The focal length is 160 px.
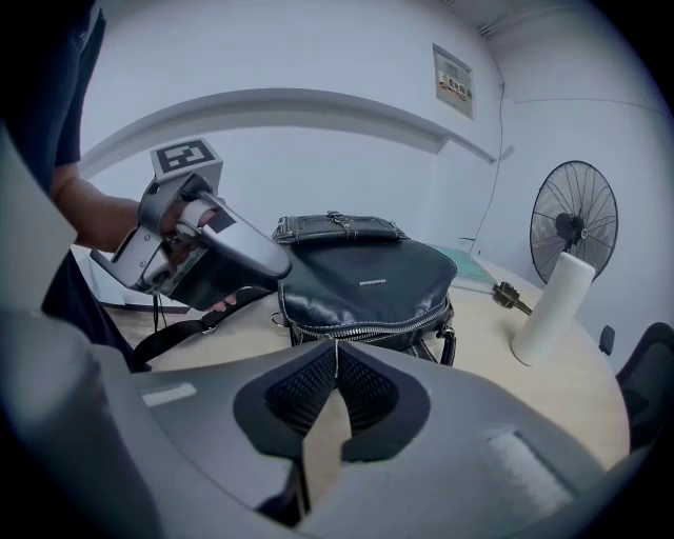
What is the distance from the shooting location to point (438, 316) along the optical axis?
16.4 cm

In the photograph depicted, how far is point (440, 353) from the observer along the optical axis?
7.15 inches

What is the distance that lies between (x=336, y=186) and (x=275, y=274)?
0.912 meters

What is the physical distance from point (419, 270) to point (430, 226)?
1.162 m

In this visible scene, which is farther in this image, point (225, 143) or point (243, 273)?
point (225, 143)

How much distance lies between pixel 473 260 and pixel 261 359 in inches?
23.61

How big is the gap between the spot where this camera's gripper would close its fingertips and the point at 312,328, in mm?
32

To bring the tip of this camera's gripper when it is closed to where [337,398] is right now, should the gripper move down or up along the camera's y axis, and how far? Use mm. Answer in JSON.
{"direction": "down", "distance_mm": 86}

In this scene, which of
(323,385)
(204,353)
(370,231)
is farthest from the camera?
(370,231)

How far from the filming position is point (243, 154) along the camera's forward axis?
68.9cm

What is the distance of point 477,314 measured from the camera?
0.827 feet

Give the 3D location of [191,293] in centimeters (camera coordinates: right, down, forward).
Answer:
(-14.8, 2.8, 12.5)

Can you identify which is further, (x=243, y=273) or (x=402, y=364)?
(x=243, y=273)

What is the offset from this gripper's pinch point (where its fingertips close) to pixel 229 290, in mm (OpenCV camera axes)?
(-103, -28, 34)

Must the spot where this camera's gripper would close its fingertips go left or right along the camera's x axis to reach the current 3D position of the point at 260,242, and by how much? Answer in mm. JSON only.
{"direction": "left", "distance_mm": 56}

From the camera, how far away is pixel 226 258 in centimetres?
12.8

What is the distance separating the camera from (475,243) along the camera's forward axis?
46.16 inches

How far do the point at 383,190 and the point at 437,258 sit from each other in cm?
90.1

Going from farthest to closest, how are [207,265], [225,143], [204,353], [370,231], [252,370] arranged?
1. [225,143]
2. [370,231]
3. [204,353]
4. [207,265]
5. [252,370]

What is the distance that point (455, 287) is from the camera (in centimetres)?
33.9

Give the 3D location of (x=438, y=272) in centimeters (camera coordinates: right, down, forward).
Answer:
(13.9, 0.9, 19.9)

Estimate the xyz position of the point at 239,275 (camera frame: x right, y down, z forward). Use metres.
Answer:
(-0.095, 0.010, 0.138)

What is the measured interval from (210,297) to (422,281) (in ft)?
0.804

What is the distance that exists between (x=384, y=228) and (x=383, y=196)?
0.830 m

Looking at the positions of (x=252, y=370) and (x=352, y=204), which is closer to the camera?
(x=252, y=370)

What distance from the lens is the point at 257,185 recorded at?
786 millimetres

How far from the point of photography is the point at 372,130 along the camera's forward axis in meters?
0.781
